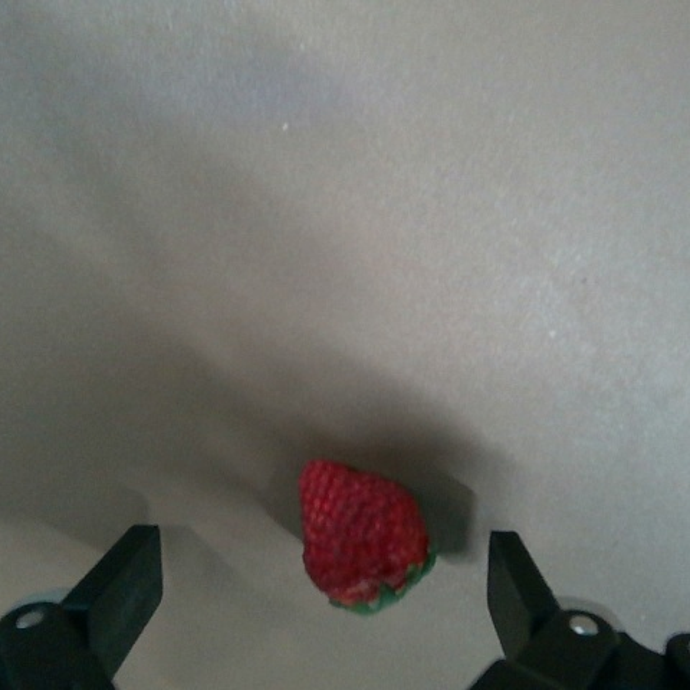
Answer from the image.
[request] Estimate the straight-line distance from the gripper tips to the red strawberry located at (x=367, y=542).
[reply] 0.041m.
